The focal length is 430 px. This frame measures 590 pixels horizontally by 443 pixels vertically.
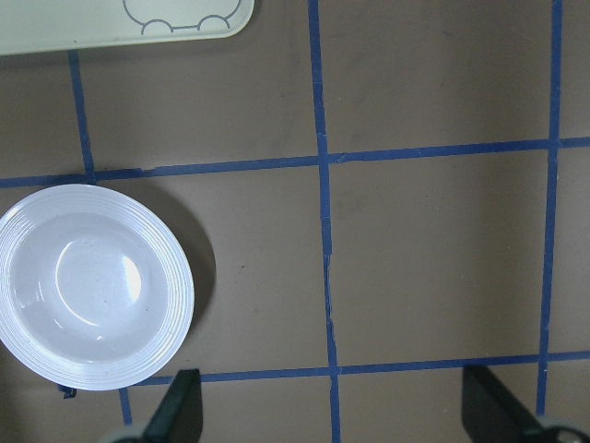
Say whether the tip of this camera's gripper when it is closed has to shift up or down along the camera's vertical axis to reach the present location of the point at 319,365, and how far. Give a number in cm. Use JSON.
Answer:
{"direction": "down", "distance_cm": 10.7}

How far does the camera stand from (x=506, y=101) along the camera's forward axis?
0.432 meters

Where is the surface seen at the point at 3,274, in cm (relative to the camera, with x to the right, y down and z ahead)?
(-30.9, 5.8, 44.1)

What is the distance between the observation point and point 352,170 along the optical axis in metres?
0.447

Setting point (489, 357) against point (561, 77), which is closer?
point (561, 77)

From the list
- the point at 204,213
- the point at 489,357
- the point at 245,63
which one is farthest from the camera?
the point at 489,357

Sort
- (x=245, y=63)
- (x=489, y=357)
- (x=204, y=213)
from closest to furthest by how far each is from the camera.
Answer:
(x=245, y=63) < (x=204, y=213) < (x=489, y=357)

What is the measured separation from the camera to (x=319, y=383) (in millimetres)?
492

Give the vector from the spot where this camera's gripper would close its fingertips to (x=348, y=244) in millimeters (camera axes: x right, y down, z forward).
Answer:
(41, -33, 302)

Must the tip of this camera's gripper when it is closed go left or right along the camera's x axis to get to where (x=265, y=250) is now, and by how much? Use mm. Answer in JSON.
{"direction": "left", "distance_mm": 49}

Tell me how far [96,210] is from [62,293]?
114 millimetres

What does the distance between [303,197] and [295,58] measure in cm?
14.0

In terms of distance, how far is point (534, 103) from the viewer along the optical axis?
17.03 inches

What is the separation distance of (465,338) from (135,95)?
1.447 feet

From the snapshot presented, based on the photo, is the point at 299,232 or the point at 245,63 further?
the point at 299,232

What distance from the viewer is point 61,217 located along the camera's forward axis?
0.431 meters

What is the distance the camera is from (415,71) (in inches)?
16.83

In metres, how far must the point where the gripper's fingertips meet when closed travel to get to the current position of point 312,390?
0.362

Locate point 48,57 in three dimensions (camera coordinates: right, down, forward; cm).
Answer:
(-25.3, -16.2, 42.5)

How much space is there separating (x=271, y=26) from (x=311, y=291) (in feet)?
0.911

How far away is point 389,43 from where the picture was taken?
0.422 metres

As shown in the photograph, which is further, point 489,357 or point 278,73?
point 489,357

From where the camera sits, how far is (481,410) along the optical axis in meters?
0.131

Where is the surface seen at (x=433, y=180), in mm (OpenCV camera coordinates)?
(140, -40, 448)

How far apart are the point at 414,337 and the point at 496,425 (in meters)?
0.374

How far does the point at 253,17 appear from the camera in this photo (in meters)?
0.418

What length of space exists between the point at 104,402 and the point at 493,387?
1.638ft
